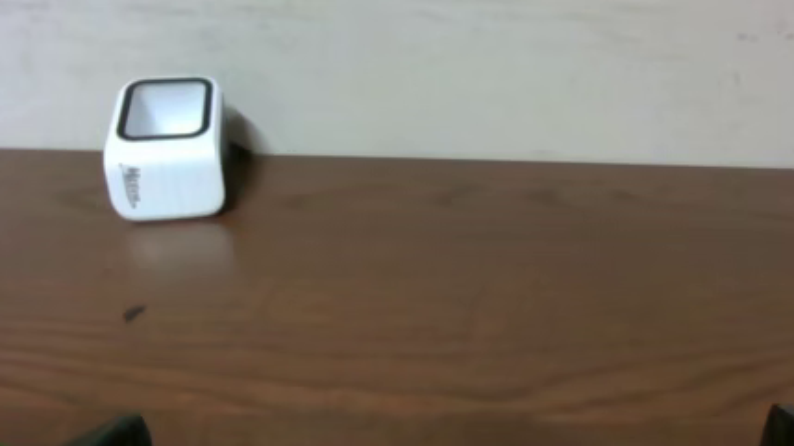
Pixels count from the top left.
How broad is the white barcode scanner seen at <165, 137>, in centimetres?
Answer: 9.0 cm.
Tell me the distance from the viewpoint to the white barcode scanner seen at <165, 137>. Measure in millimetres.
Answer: 477 mm.
